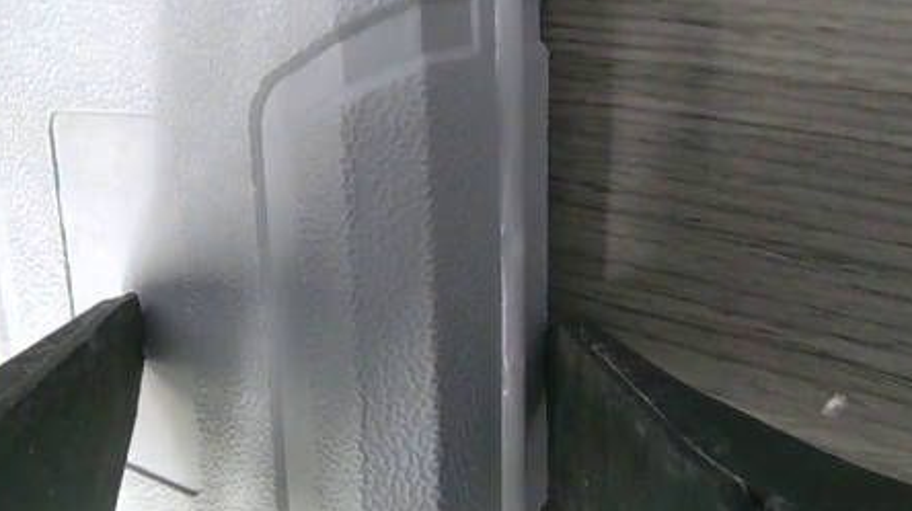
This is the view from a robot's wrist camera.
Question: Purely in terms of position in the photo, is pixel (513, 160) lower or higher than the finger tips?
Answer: Higher.

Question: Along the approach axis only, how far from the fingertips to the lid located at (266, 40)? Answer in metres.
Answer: Around 0.013 m.

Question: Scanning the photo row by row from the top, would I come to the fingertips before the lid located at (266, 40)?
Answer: No.

